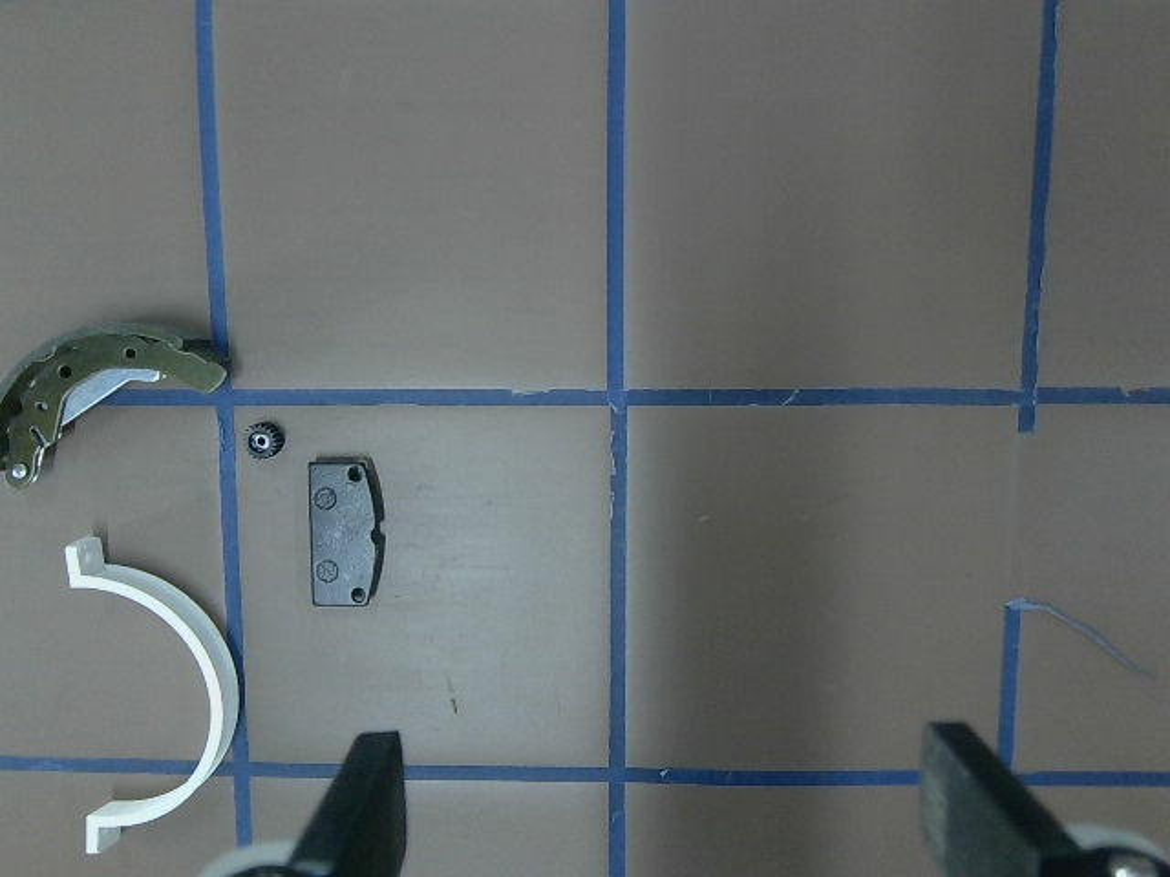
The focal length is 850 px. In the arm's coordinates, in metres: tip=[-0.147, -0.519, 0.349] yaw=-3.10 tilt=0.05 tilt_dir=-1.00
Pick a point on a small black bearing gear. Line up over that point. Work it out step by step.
Small black bearing gear: pixel (265, 437)
Going straight down, the gripper lands at: (631, 496)
Gap right in the picture ≈ -0.219 m
Gap up in the picture ≈ 0.041 m
Picture right, in the arm's axes = (cos(yaw), sin(yaw)) = (cos(-3.10), sin(-3.10)) = (-0.999, -0.042)
Picture up, in the arm's axes = (-sin(yaw), cos(yaw)) = (0.042, -0.999)
Move = gap right * picture right + gap up * picture up = -0.219 * (-0.999, -0.042) + 0.041 * (0.042, -0.999) = (0.221, -0.032) m
Target = tip + move = (-0.147, -0.519) + (0.221, -0.032) = (0.074, -0.551) m
Length of the move = sqrt(0.221^2 + (-0.032)^2) = 0.223 m
Lined up already (within 0.02 m)? 0.223 >= 0.02, so no
